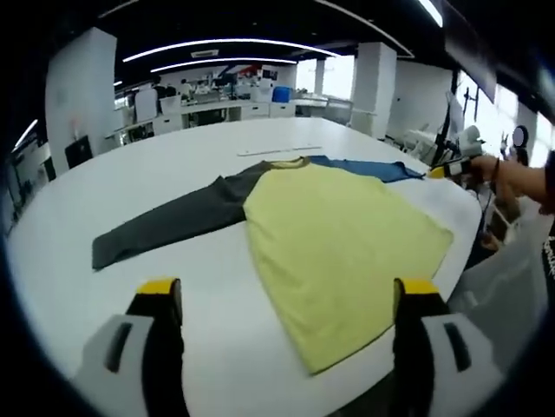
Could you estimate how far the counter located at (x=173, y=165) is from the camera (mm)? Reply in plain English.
About 469 mm.
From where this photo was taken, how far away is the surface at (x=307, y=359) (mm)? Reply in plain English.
Approximately 128 mm.
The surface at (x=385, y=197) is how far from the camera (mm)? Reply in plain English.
About 372 mm from the camera.
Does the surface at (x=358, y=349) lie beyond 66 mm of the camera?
Yes.
